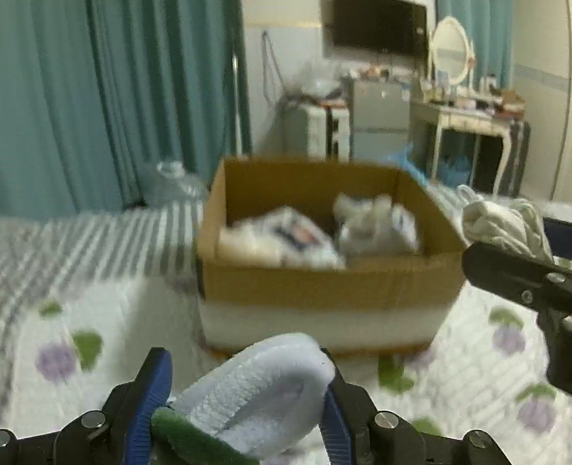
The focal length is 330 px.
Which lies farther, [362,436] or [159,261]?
[159,261]

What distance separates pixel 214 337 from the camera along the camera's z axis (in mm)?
245

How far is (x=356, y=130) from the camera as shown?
1770mm

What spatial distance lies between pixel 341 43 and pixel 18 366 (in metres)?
2.196

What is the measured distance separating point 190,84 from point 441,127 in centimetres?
155.2

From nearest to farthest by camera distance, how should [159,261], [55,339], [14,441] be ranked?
[14,441] < [55,339] < [159,261]

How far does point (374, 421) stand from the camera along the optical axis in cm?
7.4

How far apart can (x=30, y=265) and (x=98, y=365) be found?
0.235 metres

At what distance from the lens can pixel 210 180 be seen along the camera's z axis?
2.166 meters

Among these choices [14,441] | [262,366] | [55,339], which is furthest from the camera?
[55,339]

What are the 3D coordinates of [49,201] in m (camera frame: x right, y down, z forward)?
(-0.883, -0.143, 1.021)

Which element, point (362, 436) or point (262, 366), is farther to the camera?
point (262, 366)

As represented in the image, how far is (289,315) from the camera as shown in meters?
0.230

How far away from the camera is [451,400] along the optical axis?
0.239 m

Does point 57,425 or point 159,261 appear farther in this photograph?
point 159,261

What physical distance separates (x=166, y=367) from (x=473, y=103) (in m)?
2.459

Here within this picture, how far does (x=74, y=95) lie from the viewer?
126.8 cm

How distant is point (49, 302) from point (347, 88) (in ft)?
5.866

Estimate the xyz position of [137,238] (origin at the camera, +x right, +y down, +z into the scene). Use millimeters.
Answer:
(-195, 6, 407)

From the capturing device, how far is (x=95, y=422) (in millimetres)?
62

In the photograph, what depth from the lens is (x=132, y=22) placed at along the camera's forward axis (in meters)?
1.545

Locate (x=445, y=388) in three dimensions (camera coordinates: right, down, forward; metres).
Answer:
(0.149, 0.133, 0.250)

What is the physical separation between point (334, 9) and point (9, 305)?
2166 mm
